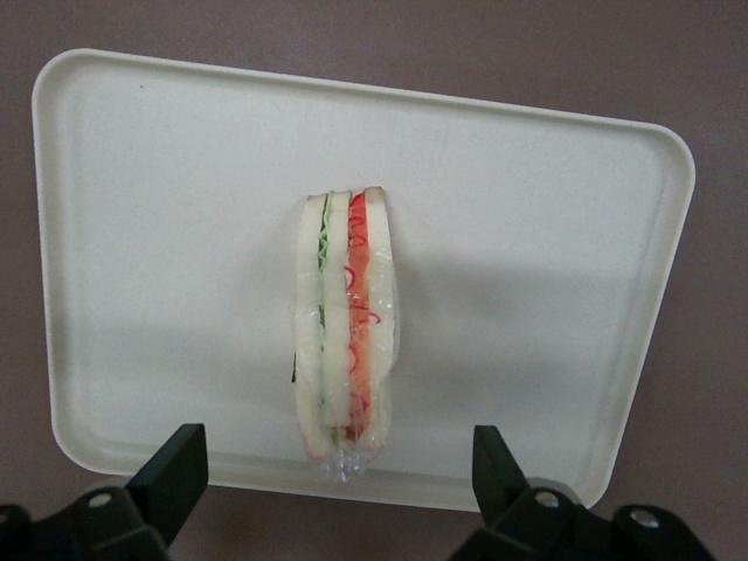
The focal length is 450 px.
### Quick check: width of the tray at (x=153, y=234)? I need it in cm.
26.8 cm

### I'd like the real length of the tray at (x=153, y=234), please. I need it in cm.
38.4 cm

### Who is nearer to the camera, the tray at (x=153, y=234) or the sandwich at (x=341, y=329)?
the sandwich

